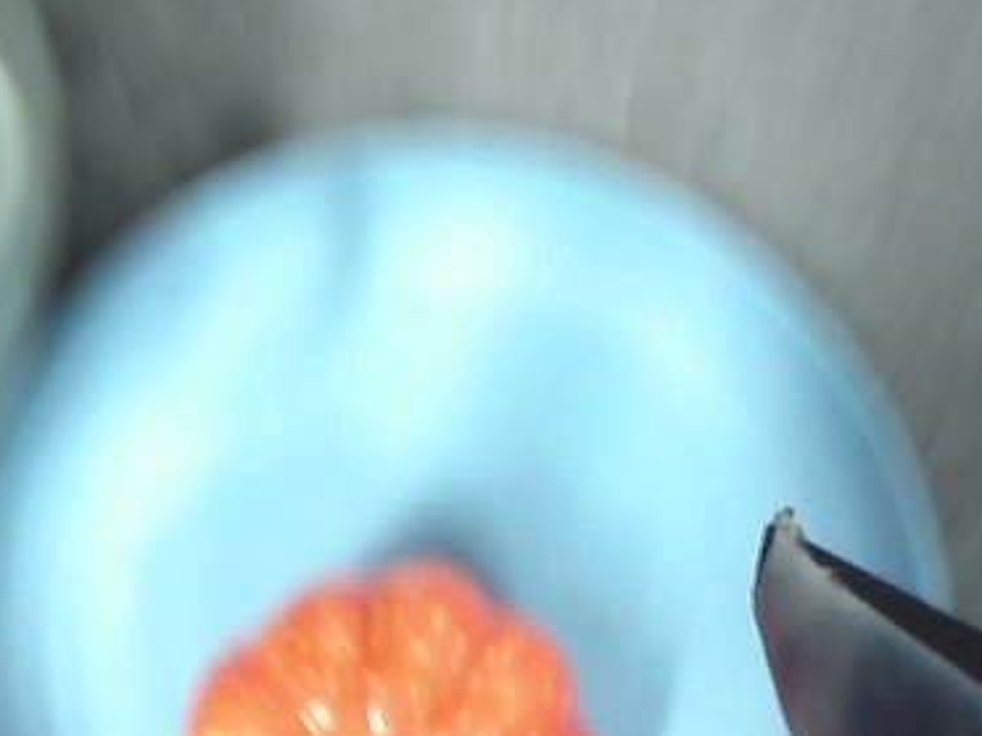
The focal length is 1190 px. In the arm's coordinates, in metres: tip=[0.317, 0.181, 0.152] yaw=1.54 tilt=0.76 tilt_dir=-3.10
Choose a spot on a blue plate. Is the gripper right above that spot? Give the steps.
Blue plate: pixel (487, 344)
Spot straight below the gripper: (370, 648)
Offset right in the picture ≈ 0.026 m
Offset up in the picture ≈ 0.076 m
Picture right, in the arm's axes = (cos(yaw), sin(yaw)) = (cos(1.54), sin(1.54)) = (0.031, 1.000)
Picture up, in the arm's axes = (-sin(yaw), cos(yaw)) = (-1.000, 0.031)
Move = offset right · picture right + offset up · picture up = 0.026 · (0.031, 1.000) + 0.076 · (-1.000, 0.031) = (-0.075, 0.028) m
New position = tip + move = (0.317, 0.181) + (-0.075, 0.028) = (0.242, 0.209) m
Distance to move = √((-0.075)² + 0.028²) = 0.080 m
Lined up (within 0.02 m)? 0.080 ≥ 0.02, so no
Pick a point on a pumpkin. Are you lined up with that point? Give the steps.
Pumpkin: pixel (397, 724)
Spot straight below the gripper: (370, 648)
Offset right in the picture ≈ 0.004 m
Offset up in the picture ≈ -0.013 m
Picture right, in the arm's axes = (cos(yaw), sin(yaw)) = (cos(1.54), sin(1.54)) = (0.031, 1.000)
Picture up, in the arm's axes = (-sin(yaw), cos(yaw)) = (-1.000, 0.031)
Move = offset right · picture right + offset up · picture up = 0.004 · (0.031, 1.000) + (-0.013) · (-1.000, 0.031) = (0.013, 0.004) m
New position = tip + move = (0.317, 0.181) + (0.013, 0.004) = (0.330, 0.185) m
Distance to move = √(0.013² + 0.004²) = 0.014 m
Lined up (within 0.02 m)? 0.014 < 0.02, so yes
